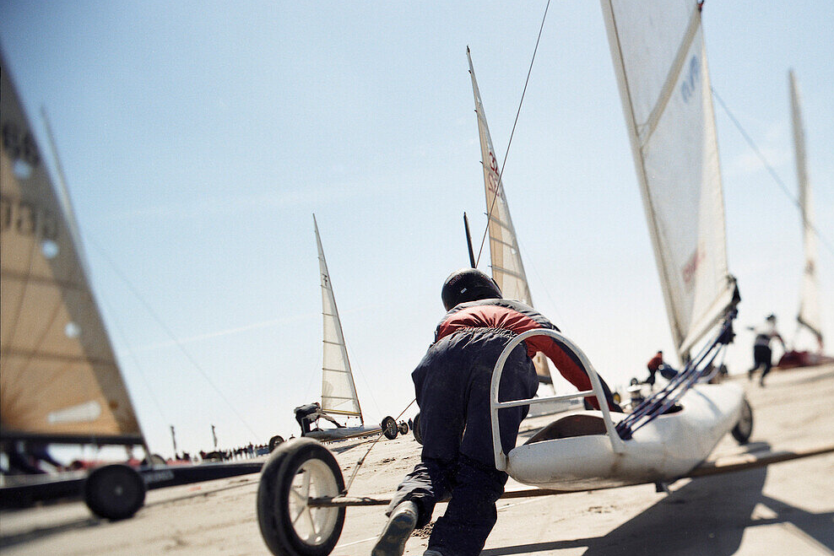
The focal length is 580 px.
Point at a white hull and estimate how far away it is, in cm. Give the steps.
Pixel: (634, 454)
Edge pixels: (510, 474), (739, 417)
Size in the image = √((739 − 510)² + (474 − 417)²) = 236 px
Physical size ≈ 117.5 cm
Distance = focal length × physical size / size in the image = 580 × 117.5 / 236 = 288.8 cm
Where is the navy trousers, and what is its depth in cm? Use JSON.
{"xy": [464, 439], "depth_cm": 218.4}
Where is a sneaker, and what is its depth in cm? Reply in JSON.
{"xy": [393, 538], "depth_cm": 199.4}
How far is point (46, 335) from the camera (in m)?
1.182
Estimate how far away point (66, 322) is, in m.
1.224
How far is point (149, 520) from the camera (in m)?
1.235
